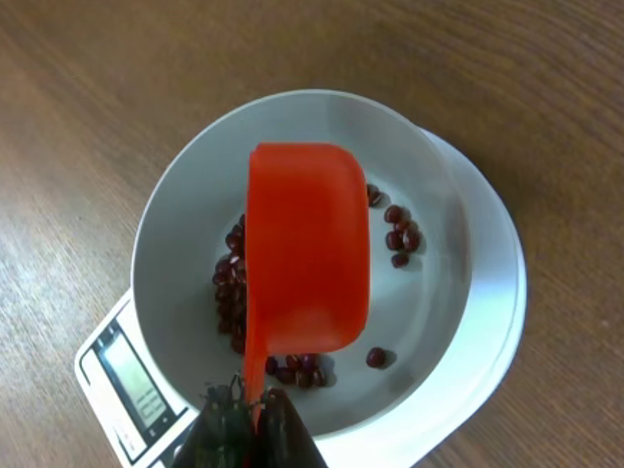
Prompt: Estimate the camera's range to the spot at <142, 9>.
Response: 33.6 centimeters.

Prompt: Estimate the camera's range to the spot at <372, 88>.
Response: 26.1 centimeters.

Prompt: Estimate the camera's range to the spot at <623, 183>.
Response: 21.3 centimeters.

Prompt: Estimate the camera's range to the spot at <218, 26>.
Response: 30.8 centimeters.

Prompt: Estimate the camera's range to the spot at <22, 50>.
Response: 37.0 centimeters.

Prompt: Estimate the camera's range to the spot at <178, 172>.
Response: 18.0 centimeters.

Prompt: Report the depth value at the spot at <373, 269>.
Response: 19.0 centimeters.

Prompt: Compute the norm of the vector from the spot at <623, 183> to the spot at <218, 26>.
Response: 24.6 centimeters.

